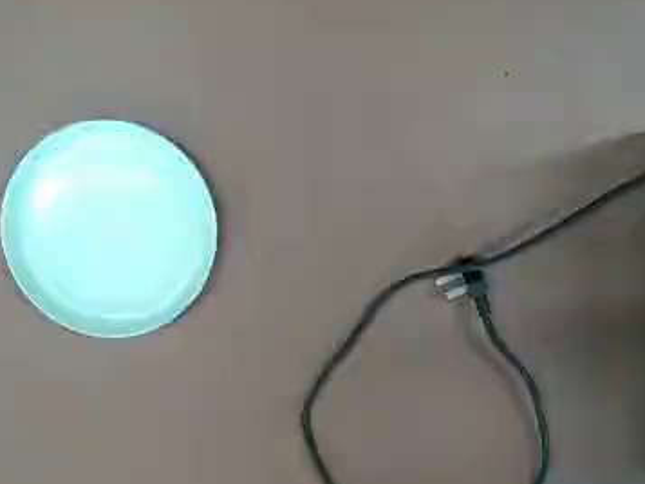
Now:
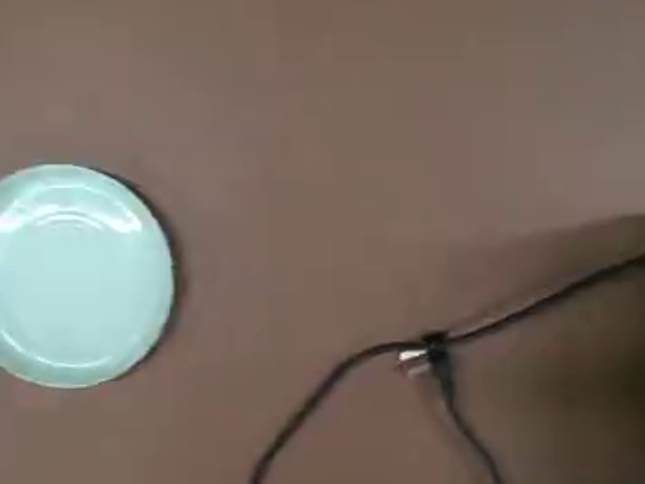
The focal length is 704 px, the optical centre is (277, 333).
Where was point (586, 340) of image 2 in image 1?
[607, 253]
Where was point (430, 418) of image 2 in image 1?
[467, 338]
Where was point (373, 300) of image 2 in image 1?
[407, 231]
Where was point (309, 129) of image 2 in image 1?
[337, 69]
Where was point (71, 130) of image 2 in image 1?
[104, 86]
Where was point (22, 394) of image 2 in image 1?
[76, 349]
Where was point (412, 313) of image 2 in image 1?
[445, 240]
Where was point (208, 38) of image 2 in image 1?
out of view
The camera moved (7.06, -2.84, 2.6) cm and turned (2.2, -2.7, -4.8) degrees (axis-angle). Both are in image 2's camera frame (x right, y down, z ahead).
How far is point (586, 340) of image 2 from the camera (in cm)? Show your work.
Match in image 1: (607, 253)
Lens distortion: small
With the camera's turn undone = (607, 253) rotated by (-2.2, 2.7, 4.8) degrees = (652, 309)
Shift in x = 652 − 586 = 66 px
Pixels from centre = 652 − 277 = 375 px
Depth = (focal length × move right − pixels from centre × move ahead) ÷ shift = (704 × 7.06 − 375 × 2.6) ÷ 66 = (4970.24 − 975) ÷ 66 = 3995.24 ÷ 66 = 60.5 cm
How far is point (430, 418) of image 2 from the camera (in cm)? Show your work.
Match in image 1: (467, 338)
Lens distortion: small
With the camera's turn undone = (467, 338) rotated by (-2.2, 2.7, 4.8) degrees = (501, 383)
Shift in x = 501 − 430 = 71 px
Pixels from centre = 501 − 277 = 224 px
Depth = (focal length × move right − pixels from centre × move ahead) ÷ shift = (704 × 7.06 − 224 × 2.6) ÷ 71 = (4970.24 − 582.4) ÷ 71 = 4387.84 ÷ 71 = 61.8 cm
